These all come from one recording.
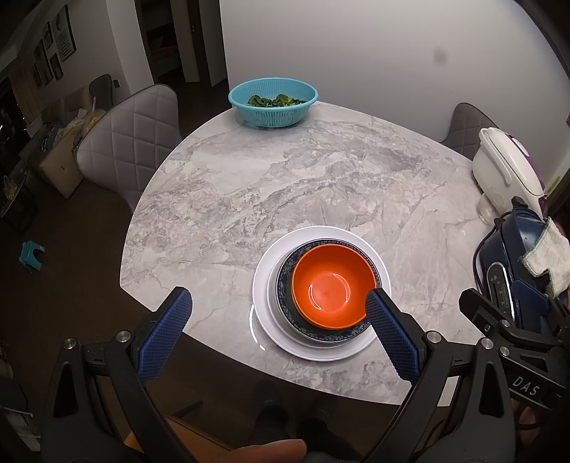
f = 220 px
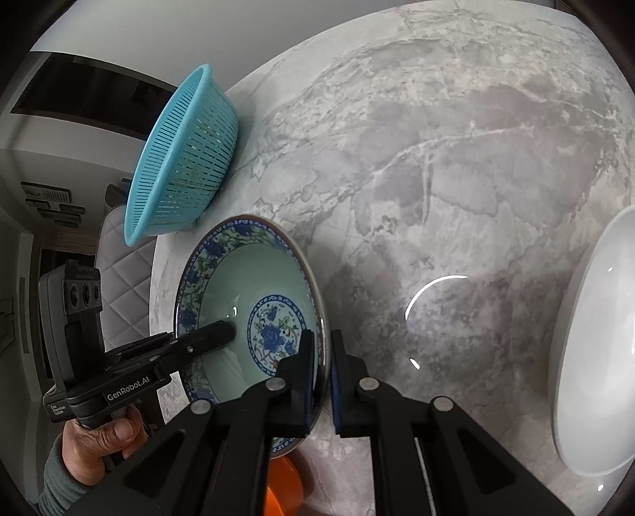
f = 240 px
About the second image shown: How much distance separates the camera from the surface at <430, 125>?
0.126 meters
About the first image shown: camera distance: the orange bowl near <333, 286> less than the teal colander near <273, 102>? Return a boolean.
true
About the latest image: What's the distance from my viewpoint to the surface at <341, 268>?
0.157 meters
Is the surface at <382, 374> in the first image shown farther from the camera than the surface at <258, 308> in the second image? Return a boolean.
true
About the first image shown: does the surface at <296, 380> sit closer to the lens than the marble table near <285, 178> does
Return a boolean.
true
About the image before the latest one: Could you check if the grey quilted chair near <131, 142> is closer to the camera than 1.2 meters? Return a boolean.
true
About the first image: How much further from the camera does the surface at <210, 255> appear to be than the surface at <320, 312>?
0.102 meters
